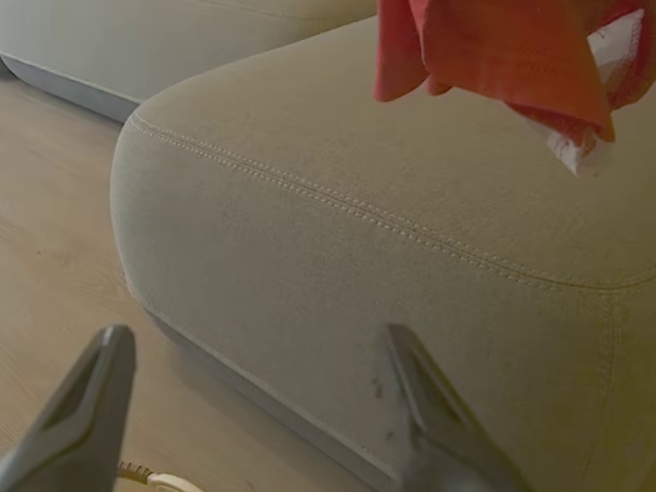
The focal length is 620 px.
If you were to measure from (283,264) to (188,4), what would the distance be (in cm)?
76.5

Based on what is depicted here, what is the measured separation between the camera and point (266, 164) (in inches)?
20.46

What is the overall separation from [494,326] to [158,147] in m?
0.36

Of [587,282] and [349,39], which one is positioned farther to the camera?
[349,39]

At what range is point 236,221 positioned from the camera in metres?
0.54

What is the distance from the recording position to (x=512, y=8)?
0.22 metres

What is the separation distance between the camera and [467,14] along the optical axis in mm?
225

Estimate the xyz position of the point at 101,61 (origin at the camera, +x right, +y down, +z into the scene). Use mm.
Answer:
(-495, -404, 1320)

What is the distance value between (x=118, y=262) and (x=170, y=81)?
0.42m

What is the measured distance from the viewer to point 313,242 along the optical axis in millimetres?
486

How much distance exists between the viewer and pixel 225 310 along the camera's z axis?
0.59 meters

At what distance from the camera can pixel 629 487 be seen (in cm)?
47.2

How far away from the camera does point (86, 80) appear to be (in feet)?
4.56

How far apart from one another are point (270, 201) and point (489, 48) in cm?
30.5

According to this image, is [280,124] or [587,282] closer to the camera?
[587,282]

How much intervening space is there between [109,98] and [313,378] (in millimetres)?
1051

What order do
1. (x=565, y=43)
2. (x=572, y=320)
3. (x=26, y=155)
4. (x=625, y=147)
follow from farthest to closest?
(x=26, y=155) → (x=625, y=147) → (x=572, y=320) → (x=565, y=43)

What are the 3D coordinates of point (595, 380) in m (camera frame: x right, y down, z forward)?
(0.169, 0.086, 0.401)

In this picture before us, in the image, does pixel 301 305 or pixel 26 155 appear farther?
pixel 26 155

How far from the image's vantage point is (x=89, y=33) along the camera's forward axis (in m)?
1.31

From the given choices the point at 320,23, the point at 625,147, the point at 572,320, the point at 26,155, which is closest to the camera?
the point at 572,320

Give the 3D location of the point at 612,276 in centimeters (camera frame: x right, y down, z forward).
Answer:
(17.9, 2.0, 40.3)
